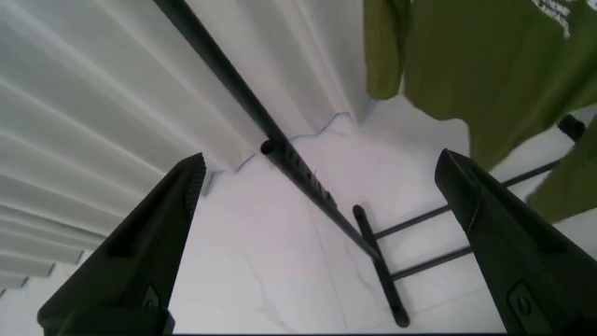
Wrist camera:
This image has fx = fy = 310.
Operator: Report the depth value at point x=371, y=294. Measure in cm.
Robot: 96.1 centimeters
Operator: From where this photo was taken, how far away is point x=68, y=148? Measure in cm.
Robot: 104.3 centimeters
Operator: How far from the camera would you say point x=293, y=240 is? Measure in cm.
Robot: 115.5 centimeters
Operator: point x=452, y=269 vs point x=297, y=293, which is further away
Robot: point x=297, y=293
Operator: From the camera, how far is point x=329, y=255? Measure in cm.
Robot: 107.3 centimeters
Operator: What's the depth of point x=352, y=48 in this frame? Measure in cm.
Robot: 105.8 centimeters
